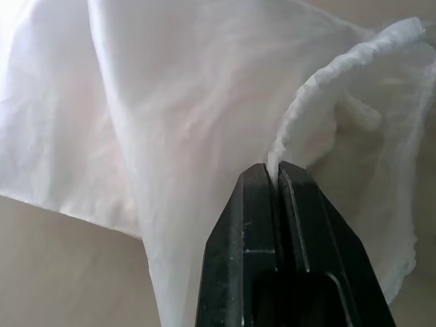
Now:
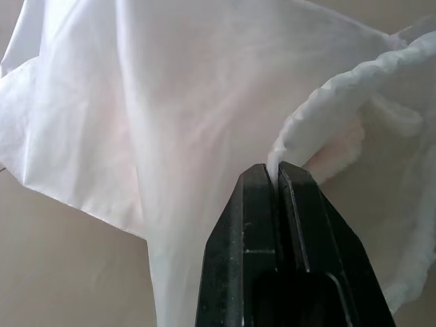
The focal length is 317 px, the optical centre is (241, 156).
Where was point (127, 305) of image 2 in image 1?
[115, 304]
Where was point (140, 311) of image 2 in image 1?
[129, 311]
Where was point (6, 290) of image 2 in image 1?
out of view
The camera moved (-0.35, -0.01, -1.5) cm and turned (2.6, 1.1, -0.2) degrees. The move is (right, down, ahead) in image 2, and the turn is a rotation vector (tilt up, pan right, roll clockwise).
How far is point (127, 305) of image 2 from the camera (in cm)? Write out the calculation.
Same point in image 1: (115, 304)
Lens distortion: small
With the camera's turn undone = (115, 304) rotated by (-2.6, -1.1, 0.2) degrees = (104, 323)
Parallax in x = 104 − 127 = -23 px
Pixels from centre = 104 − 241 = -137 px
Depth = (focal length × move right − pixels from centre × move ahead) ÷ parallax = (317 × (-0.35) − (-137) × (-1.5)) ÷ (-23) = (-110.95 − 205.5) ÷ (-23) = -316.45 ÷ (-23) = 13.8 cm
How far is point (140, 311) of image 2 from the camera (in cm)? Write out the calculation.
Same point in image 1: (129, 311)
Lens distortion: small
With the camera's turn undone = (129, 311) rotated by (-2.6, -1.1, 0.2) degrees = (119, 330)
Parallax in x = 119 − 140 = -21 px
Pixels from centre = 119 − 241 = -122 px
Depth = (focal length × move right − pixels from centre × move ahead) ÷ parallax = (317 × (-0.35) − (-122) × (-1.5)) ÷ (-21) = (-110.95 − 183) ÷ (-21) = -293.95 ÷ (-21) = 14.0 cm
